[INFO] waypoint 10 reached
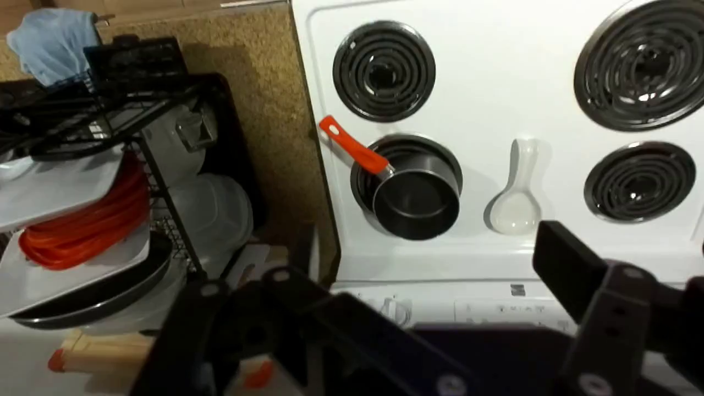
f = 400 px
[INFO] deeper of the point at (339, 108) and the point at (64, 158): The point at (339, 108)
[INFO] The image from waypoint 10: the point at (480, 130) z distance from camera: 860 millimeters
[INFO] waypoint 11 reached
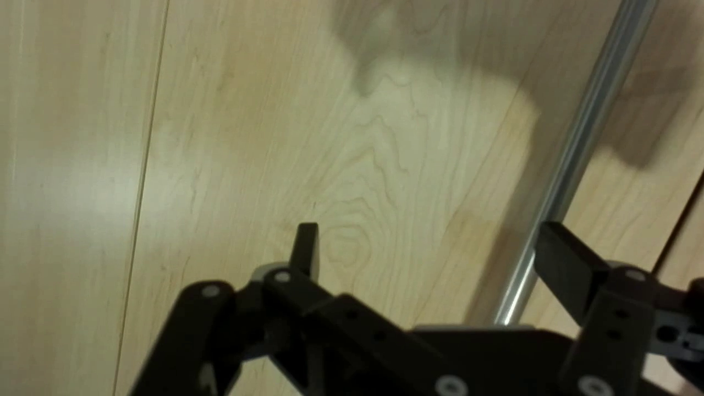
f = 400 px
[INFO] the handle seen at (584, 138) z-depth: 155 millimeters
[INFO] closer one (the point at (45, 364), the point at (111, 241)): The point at (111, 241)
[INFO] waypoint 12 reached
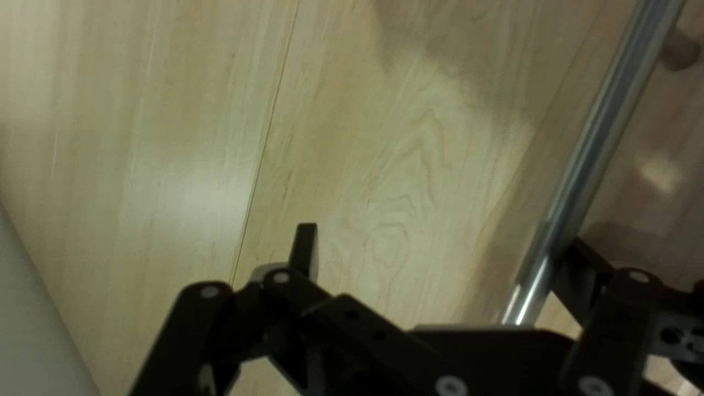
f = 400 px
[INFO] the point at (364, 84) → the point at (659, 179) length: 217 millimeters
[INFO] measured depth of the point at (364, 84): 340 millimeters
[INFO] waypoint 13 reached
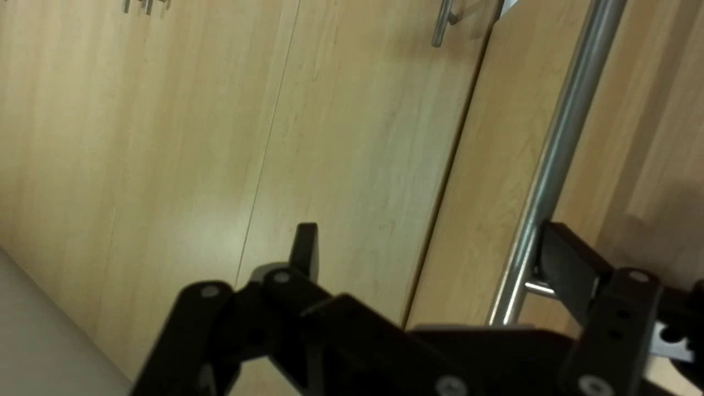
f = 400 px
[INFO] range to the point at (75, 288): 1015 millimeters
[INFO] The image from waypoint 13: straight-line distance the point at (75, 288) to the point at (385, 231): 904 millimeters
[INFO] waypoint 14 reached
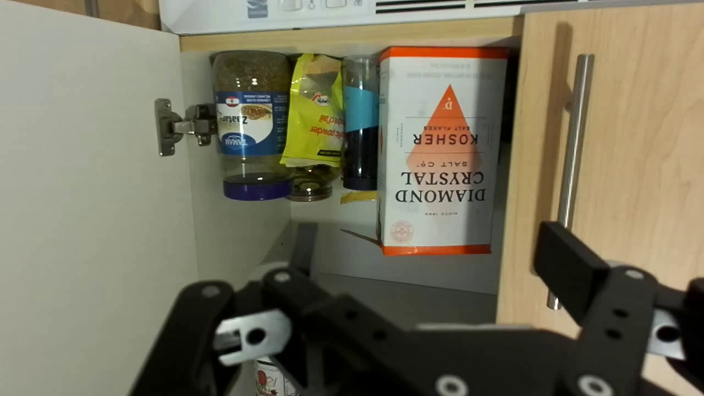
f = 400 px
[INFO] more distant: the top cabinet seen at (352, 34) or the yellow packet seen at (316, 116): The yellow packet
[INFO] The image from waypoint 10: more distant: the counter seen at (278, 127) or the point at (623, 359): The counter seen at (278, 127)
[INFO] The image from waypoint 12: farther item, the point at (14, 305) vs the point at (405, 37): The point at (14, 305)
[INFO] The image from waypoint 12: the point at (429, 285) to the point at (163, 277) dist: 439 millimeters
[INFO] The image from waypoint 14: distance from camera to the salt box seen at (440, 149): 440 millimeters
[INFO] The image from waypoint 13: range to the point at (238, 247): 689 millimeters
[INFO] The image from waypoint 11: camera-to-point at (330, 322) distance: 89 millimeters
